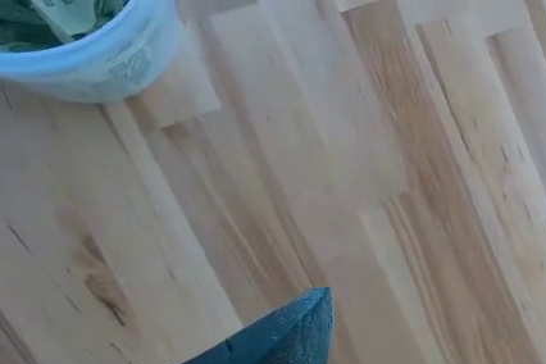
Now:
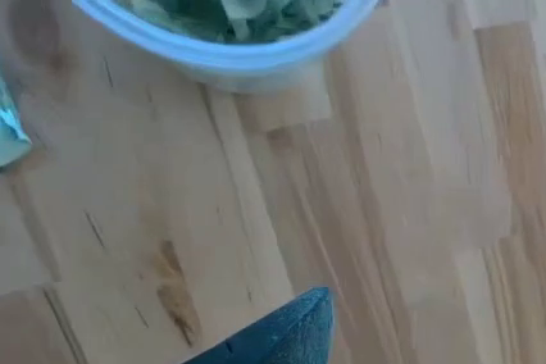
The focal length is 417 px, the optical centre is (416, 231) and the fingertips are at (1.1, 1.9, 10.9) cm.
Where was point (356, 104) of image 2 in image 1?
[242, 92]
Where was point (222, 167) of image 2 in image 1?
[126, 164]
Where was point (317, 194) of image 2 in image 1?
[218, 175]
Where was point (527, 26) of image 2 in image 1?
[393, 1]
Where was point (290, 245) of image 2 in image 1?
[201, 224]
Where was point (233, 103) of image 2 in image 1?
[127, 107]
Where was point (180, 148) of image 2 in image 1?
[84, 153]
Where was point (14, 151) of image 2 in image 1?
out of view
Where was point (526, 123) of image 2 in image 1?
[406, 88]
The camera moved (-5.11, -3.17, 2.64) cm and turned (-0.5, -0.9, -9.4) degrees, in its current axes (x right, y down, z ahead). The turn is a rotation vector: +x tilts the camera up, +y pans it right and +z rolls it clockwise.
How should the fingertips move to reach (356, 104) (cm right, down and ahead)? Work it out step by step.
Match in image 1: (242, 92)
Lens distortion: small
With the camera's turn undone = (242, 92) rotated by (0.5, 0.9, 9.4) degrees = (274, 63)
Shift in x = 274 - 356 = -82 px
Pixels from centre = 274 - 416 = -142 px
Depth = (focal length · move right - pixels from centre · move ahead) / shift = (417 · (-5.11) - (-142) · 2.64) / (-82) = (-2130.87 - (-374.88)) / (-82) = -1755.99 / (-82) = 21.4 cm
Right of the camera = (x - centre x) · depth / focal length = (356 - 416) · 21.4 / 417 = -3.1 cm
Down from the camera = (y - centre y) · depth / focal length = (104 - 231) · 21.4 / 417 = -6.5 cm
Offset = (right, down, depth) - fingertips = (-3.1, -6.5, 21.4) - (1.1, 1.9, 10.9) = (-4.2, -8.4, 10.5) cm
Between the fingers? no
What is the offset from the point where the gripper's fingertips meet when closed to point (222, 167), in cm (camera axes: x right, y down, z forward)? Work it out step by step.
Match in image 1: (126, 164)
Lens distortion: small
With the camera's turn undone = (126, 164) rotated by (0.5, 0.9, 9.4) degrees = (150, 115)
Shift in x = 150 - 222 = -72 px
Pixels from centre = 150 - 416 = -266 px
Depth = (focal length · move right - pixels from centre · move ahead) / shift = (417 · (-5.11) - (-266) · 2.64) / (-72) = (-2130.87 - (-702.24)) / (-72) = -1428.63 / (-72) = 19.8 cm
Right of the camera = (x - centre x) · depth / focal length = (222 - 416) · 19.8 / 417 = -9.2 cm
Down from the camera = (y - centre y) · depth / focal length = (167 - 231) · 19.8 / 417 = -3.0 cm
Offset = (right, down, depth) - fingertips = (-9.2, -3.0, 19.8) - (1.1, 1.9, 10.9) = (-10.3, -4.9, 8.9) cm
Between the fingers? no
